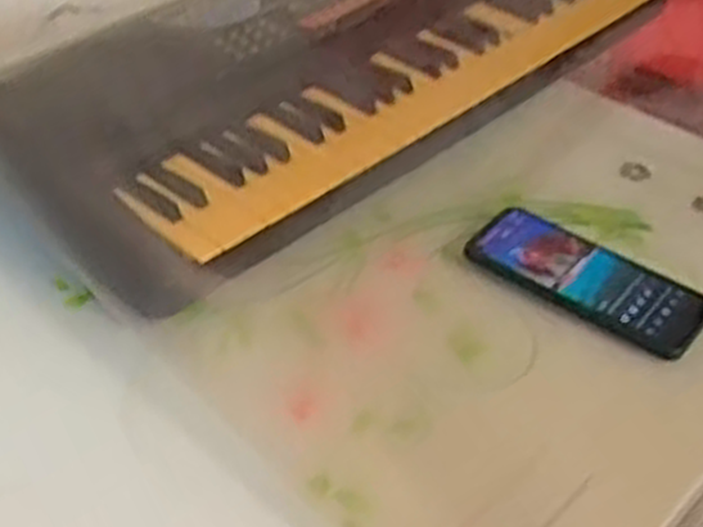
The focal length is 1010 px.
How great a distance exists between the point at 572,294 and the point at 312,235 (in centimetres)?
18.6

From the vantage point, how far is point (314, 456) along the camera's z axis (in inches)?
24.32

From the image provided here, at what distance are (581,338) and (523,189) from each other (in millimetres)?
176

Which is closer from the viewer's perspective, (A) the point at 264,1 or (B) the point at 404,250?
(B) the point at 404,250

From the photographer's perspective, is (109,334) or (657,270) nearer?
(109,334)

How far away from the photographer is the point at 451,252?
0.784 m

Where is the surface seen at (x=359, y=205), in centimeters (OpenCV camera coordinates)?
(0.3, -4.4, 79.7)

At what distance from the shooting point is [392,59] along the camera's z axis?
89.7 cm

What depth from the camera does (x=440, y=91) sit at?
879mm

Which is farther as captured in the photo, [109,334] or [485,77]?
[485,77]

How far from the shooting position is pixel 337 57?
34.63 inches

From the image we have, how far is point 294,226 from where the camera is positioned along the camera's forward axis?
74.6 centimetres

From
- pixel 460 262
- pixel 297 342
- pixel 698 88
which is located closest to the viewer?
pixel 297 342

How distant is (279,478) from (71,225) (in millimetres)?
242

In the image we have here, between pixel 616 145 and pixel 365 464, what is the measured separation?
17.43 inches

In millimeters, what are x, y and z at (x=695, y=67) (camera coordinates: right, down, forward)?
(334, -193, 1118)

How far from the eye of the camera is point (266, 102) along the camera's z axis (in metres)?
0.818

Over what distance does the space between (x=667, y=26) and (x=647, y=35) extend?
0.034 meters

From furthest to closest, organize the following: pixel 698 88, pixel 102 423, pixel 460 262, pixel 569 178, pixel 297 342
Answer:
pixel 698 88 → pixel 569 178 → pixel 460 262 → pixel 297 342 → pixel 102 423

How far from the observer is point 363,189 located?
80.0 centimetres

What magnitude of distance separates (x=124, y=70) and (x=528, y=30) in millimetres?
406

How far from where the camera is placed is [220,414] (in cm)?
61.7

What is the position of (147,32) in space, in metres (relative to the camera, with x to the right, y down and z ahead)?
(-0.160, -0.181, 0.790)
